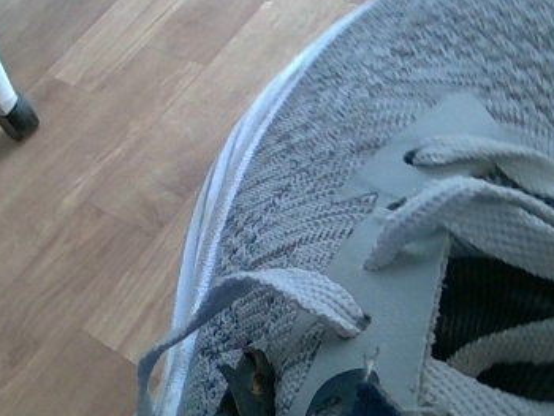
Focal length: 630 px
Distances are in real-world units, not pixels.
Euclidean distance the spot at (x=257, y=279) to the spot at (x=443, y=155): 5 cm
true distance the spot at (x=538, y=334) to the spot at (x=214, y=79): 77 cm
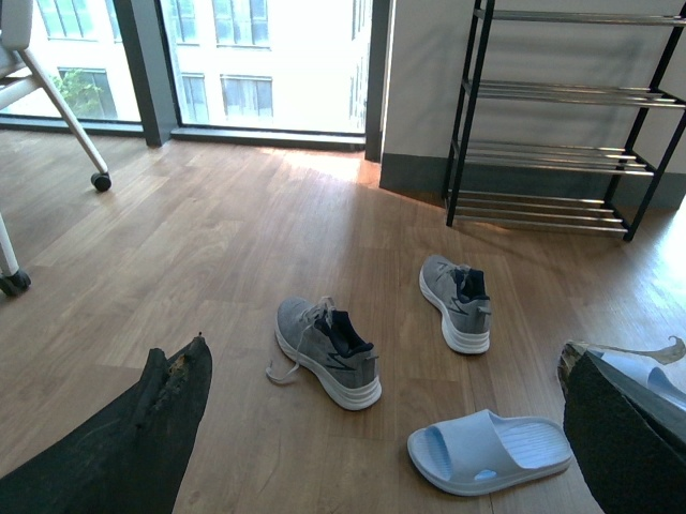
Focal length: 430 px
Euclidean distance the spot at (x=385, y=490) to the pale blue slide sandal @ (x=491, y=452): 15 cm
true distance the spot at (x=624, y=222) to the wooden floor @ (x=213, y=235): 111 cm
